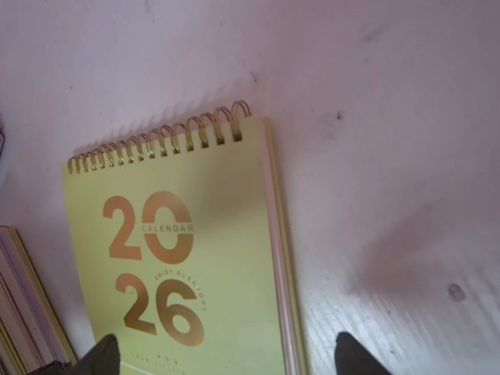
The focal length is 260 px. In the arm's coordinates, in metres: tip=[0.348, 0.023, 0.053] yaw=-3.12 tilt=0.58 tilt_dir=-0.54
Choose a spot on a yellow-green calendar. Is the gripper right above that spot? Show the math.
Yellow-green calendar: pixel (173, 195)
Where the gripper would land: (267, 300)
Gap right in the image ≈ -0.053 m
Gap up in the image ≈ 0.045 m
Image right, in the arm's axes = (cos(yaw), sin(yaw)) = (cos(-3.12), sin(-3.12)) = (-1.000, -0.022)
Image up, in the arm's axes = (-sin(yaw), cos(yaw)) = (0.022, -1.000)
Move = gap right × image right + gap up × image up = -0.053 × (-1.000, -0.022) + 0.045 × (0.022, -1.000) = (0.054, -0.044) m
Target = tip + move = (0.348, 0.023) + (0.054, -0.044) = (0.402, -0.021) m
Length of the move = √(0.054² + (-0.044)²) = 0.070 m
Lined up (within 0.02 m)? 0.070 ≥ 0.02, so no
